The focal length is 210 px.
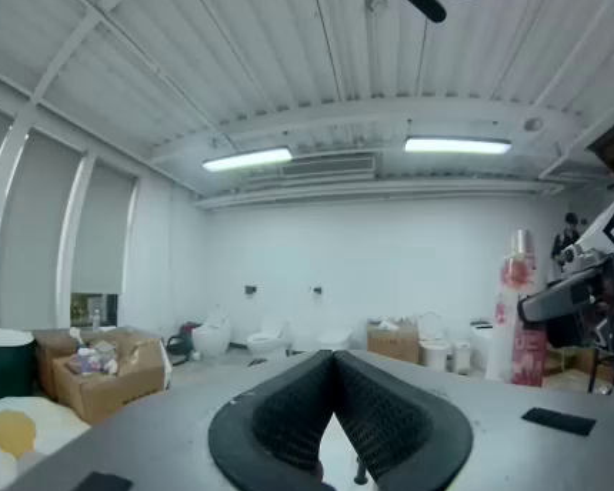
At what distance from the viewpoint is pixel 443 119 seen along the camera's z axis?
5.348 ft

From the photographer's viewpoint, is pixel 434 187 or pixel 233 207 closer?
pixel 434 187

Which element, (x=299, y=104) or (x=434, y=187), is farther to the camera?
(x=434, y=187)

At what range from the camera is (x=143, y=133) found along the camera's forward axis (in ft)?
7.03

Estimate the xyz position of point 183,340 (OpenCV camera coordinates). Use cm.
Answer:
(-186.4, 141.2, 288.0)

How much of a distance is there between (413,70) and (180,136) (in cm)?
260.7

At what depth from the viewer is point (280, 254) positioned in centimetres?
342.9

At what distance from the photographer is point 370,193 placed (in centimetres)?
309.6

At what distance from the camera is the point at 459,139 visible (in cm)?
167.1

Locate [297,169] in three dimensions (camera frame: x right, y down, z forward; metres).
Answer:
(-0.129, -1.003, 2.741)

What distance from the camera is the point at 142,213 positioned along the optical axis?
2659 millimetres

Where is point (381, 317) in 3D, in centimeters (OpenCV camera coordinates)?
(106.2, 103.9, 288.0)

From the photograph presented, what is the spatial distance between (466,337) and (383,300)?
1.38 metres

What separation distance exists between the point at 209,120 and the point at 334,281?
8.416 feet

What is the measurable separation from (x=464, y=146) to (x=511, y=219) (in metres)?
1.96

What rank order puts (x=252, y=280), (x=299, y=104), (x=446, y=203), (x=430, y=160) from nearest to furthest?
1. (x=299, y=104)
2. (x=430, y=160)
3. (x=446, y=203)
4. (x=252, y=280)

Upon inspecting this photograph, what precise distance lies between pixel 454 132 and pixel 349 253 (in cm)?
213.5

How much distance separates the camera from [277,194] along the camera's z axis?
3.15 m

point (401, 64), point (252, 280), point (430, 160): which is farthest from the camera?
point (252, 280)

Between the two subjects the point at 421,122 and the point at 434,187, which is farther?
the point at 434,187

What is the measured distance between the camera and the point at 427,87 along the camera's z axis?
1521mm

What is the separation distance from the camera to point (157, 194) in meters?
2.90

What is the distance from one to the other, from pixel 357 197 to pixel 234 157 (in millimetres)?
1830
